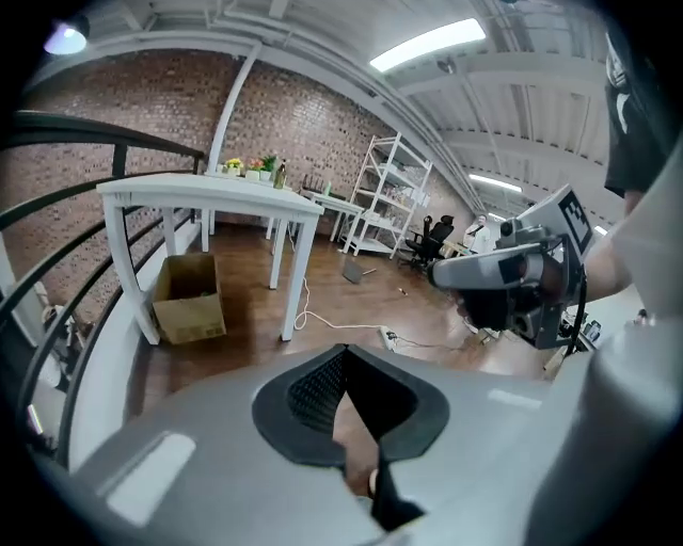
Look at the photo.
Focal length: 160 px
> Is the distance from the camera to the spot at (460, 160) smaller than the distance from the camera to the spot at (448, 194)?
Yep.
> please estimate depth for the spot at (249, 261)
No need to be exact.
5 feet.
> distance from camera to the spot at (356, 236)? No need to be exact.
10 feet.
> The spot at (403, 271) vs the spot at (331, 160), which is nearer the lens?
The spot at (331, 160).
